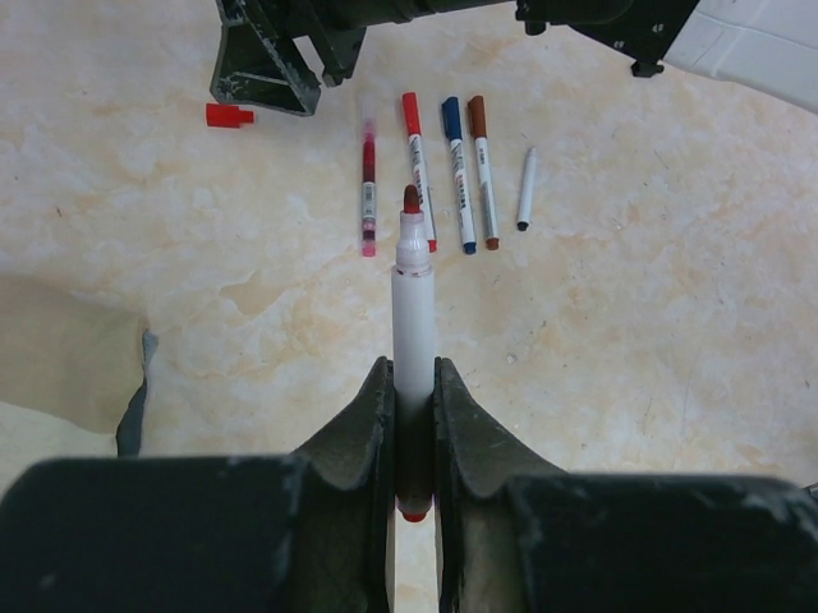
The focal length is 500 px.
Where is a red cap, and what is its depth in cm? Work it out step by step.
Pixel: (223, 115)
Endpoints: (205, 114), (254, 117)
Size in pixels = √((254 - 205)² + (117 - 114)²) = 49 px
True size ≈ 3.4 cm
Distance from the camera = focal length × true size / size in pixels = 500 × 3.4 / 49 = 34.7 cm
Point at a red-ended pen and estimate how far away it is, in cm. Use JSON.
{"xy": [367, 102], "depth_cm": 41.3}
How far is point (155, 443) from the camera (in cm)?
30.9
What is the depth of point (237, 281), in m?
0.348
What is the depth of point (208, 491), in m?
0.033
